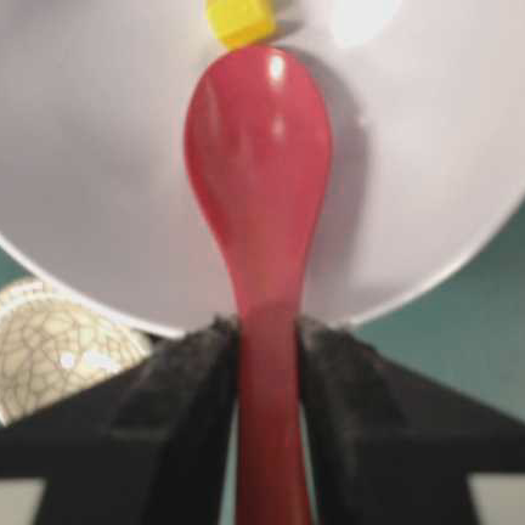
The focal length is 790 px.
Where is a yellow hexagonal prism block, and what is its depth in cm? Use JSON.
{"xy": [240, 20], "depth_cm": 19.8}
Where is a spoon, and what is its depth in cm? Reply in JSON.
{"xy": [259, 159], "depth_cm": 18.1}
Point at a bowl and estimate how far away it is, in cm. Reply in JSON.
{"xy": [468, 219], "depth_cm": 16.0}
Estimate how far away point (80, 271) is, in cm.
19.3
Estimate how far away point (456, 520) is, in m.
0.074
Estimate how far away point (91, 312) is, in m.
0.252
